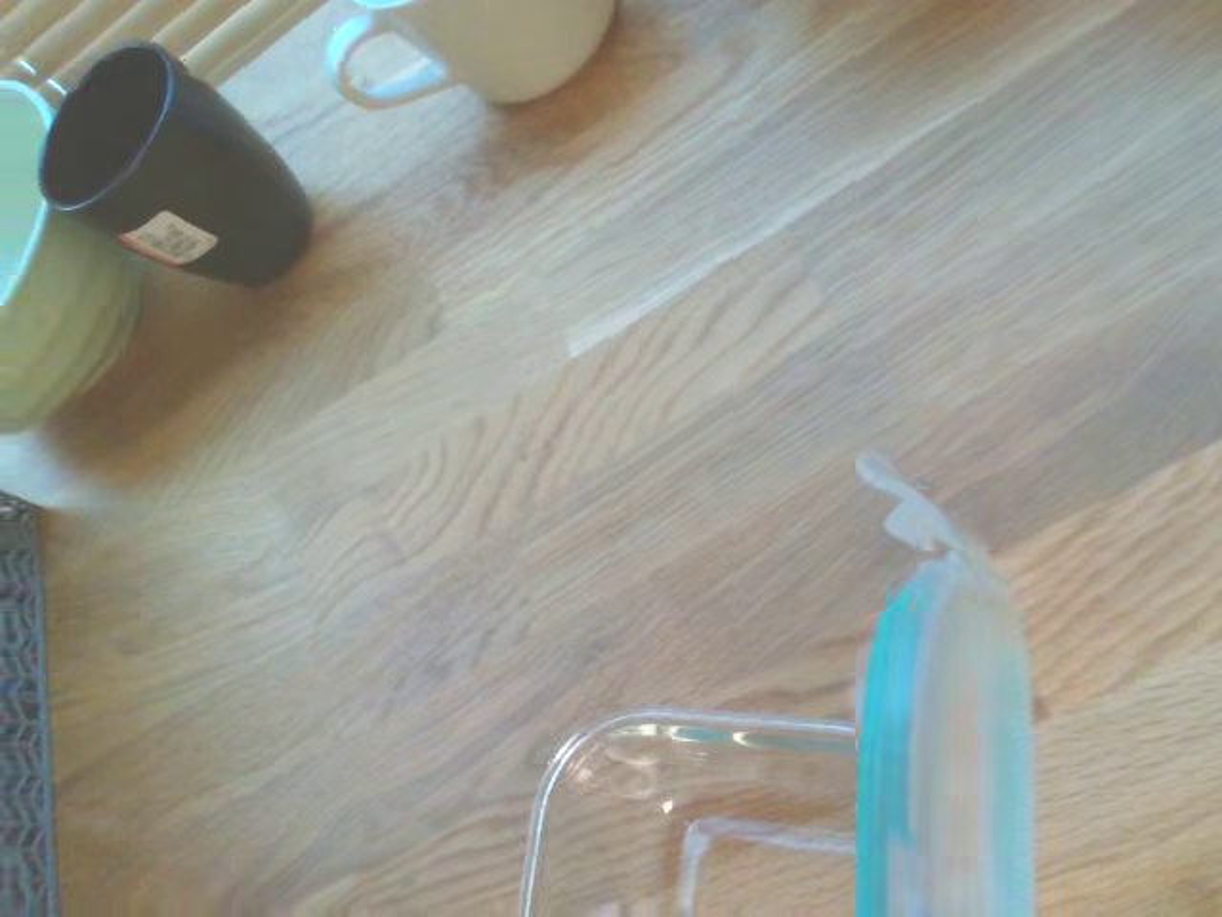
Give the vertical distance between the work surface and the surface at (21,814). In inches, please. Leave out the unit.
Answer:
0.7
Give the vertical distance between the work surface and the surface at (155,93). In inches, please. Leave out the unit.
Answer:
3.1
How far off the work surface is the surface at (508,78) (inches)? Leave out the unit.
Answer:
0.8
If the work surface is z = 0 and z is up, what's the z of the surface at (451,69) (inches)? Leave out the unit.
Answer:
1.5
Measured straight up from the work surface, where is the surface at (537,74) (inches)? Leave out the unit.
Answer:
0.6
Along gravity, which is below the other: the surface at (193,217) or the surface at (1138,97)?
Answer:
surface at (1138,97)
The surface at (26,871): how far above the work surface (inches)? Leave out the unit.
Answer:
0.7
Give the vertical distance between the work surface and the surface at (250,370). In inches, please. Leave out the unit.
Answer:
0.0
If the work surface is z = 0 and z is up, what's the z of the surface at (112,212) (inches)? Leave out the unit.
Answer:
3.5
